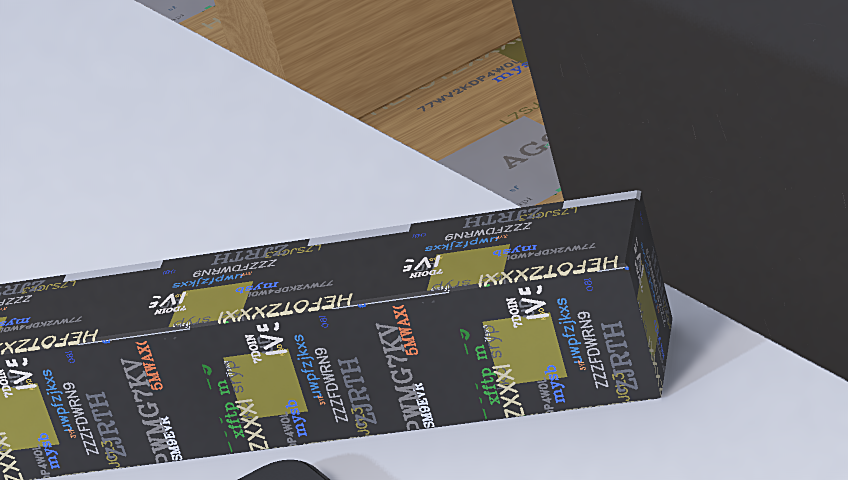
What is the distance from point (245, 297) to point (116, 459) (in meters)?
0.061

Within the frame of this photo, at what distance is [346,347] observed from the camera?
32.07 inches

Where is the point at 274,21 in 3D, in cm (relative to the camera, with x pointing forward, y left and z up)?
(283.5, 13.7, 20.1)

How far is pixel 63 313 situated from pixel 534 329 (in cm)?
13.3

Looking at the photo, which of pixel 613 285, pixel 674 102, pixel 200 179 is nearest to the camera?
pixel 613 285

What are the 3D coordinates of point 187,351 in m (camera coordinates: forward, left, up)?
(0.823, 0.063, -0.030)

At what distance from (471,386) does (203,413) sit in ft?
0.244

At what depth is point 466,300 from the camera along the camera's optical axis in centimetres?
80.2

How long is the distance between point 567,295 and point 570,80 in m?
0.531

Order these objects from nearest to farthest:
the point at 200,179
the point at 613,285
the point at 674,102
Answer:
the point at 613,285, the point at 200,179, the point at 674,102

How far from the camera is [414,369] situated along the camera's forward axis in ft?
2.674

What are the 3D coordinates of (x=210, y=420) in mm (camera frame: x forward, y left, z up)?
(833, 58, -49)

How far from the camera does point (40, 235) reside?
983 mm

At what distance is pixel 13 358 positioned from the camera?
2.730 feet

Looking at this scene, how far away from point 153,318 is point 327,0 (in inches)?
80.54

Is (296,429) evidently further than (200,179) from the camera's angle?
No

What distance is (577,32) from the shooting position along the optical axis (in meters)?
1.294

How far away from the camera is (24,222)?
39.15 inches

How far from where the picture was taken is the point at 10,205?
3.306 ft

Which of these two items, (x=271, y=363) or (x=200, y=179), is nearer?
(x=271, y=363)

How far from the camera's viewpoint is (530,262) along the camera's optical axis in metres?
0.802

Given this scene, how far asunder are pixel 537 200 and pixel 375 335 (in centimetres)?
188.6
